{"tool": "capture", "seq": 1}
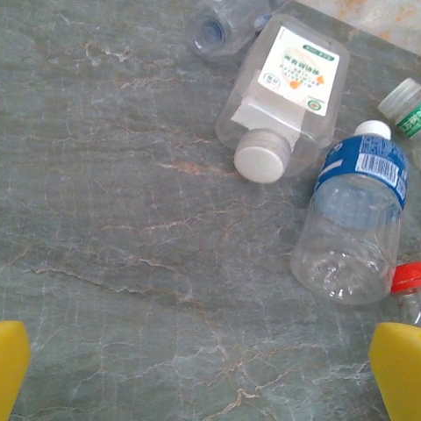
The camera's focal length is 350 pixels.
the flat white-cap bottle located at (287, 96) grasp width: 8.3 centimetres
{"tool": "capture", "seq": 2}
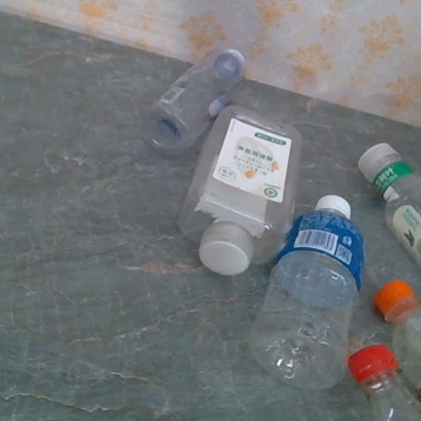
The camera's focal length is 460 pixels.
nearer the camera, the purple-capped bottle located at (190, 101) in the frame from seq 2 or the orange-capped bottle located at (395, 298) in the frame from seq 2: the orange-capped bottle
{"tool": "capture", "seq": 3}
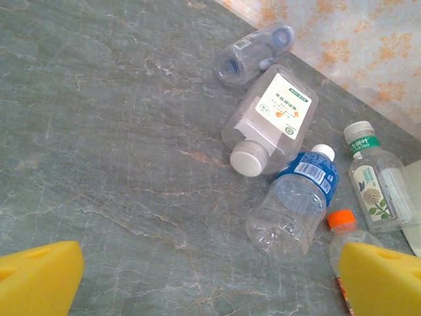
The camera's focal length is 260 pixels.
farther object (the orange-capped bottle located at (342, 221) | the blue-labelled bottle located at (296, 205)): the orange-capped bottle
